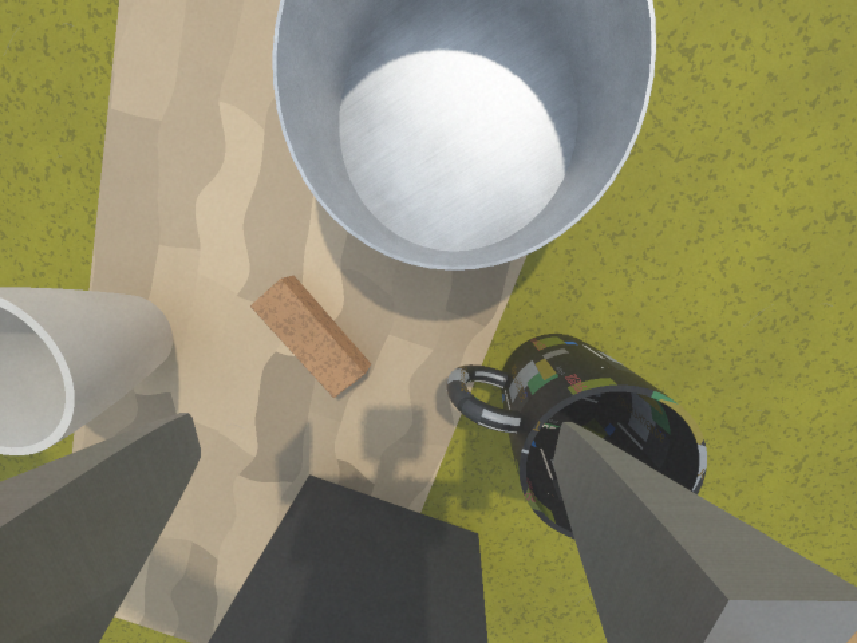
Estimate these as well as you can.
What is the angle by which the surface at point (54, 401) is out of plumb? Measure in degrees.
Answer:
11
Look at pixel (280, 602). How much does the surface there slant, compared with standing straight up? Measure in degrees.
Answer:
0
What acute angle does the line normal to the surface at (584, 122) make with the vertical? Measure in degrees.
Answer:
83
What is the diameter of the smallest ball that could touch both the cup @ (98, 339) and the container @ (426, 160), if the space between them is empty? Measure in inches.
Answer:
5.3
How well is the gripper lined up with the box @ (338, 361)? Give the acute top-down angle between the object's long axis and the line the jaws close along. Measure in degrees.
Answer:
49
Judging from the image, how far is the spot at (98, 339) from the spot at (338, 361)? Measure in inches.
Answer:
4.6
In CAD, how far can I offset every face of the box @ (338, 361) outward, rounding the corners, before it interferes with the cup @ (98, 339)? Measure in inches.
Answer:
2.5
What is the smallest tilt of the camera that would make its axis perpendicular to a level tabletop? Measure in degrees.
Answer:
14
